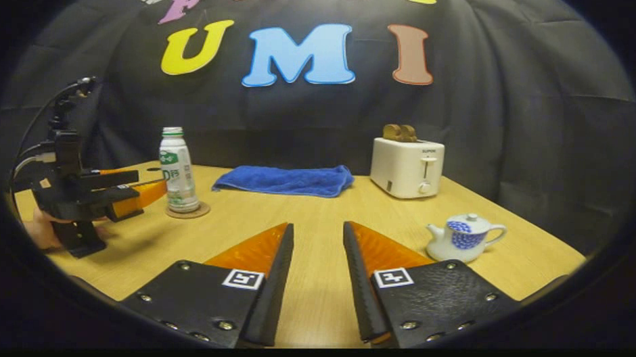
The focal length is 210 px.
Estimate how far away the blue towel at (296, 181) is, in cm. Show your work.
Real span ≈ 33.0 cm
Edge pixels: (216, 181), (352, 181)
Span in pixels = 352 − 216 = 136 px
Depth = focal length × real span ÷ span in pixels = 210 × 33.0 ÷ 136 = 51.0 cm
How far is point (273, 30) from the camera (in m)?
0.59
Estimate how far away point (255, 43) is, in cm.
60.6
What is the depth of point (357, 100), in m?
0.60
